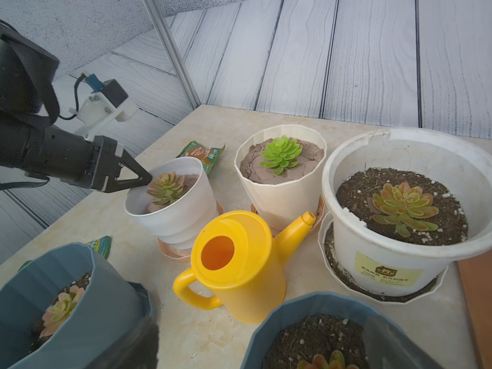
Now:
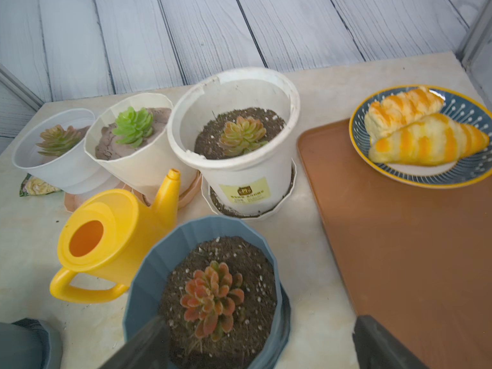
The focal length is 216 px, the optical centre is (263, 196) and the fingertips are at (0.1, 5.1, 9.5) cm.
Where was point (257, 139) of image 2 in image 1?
[423, 218]
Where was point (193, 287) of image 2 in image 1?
out of view
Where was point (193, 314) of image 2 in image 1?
out of view
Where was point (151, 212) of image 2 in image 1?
[275, 248]
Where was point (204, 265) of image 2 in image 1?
[324, 348]
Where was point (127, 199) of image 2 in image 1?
[262, 230]
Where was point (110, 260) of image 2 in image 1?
[232, 288]
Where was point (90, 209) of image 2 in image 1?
[227, 224]
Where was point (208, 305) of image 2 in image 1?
out of view
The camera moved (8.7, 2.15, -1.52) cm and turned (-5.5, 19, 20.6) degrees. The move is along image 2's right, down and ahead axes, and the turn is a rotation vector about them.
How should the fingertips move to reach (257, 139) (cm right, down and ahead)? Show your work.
Match in image 1: (423, 218)
Lens distortion: small
With the camera's turn undone = (423, 218) rotated by (5.5, -19, -20.6) degrees = (328, 158)
Disparity in x = 328 − 257 = 71 px
Pixels from centre = 328 − 263 = 65 px
Depth = (focal length × move right − pixels from centre × move ahead) / disparity = (216 × 8.7 − 65 × (-1.52)) / 71 = (1879.2 − (-98.8)) / 71 = 1978 / 71 = 27.9 cm
Right of the camera ≈ -0.8 cm
Down from the camera ≈ -6.9 cm
From the fingertips = (right, down, depth) − fingertips = (-0.8, -6.9, 27.9) − (0.1, 5.1, 9.5) = (-0.9, -12.0, 18.4) cm
Between the fingers? no
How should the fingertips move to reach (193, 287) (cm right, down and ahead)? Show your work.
Match in image 1: out of view, so can't triangulate
Depth by eye ≈ 20.2 cm
Right of the camera ≈ -6.6 cm
Down from the camera ≈ 7.9 cm
From the fingertips = (right, down, depth) − fingertips = (-6.6, 7.9, 20.2) − (0.1, 5.1, 9.5) = (-6.7, 2.8, 10.7) cm
Between the fingers? no
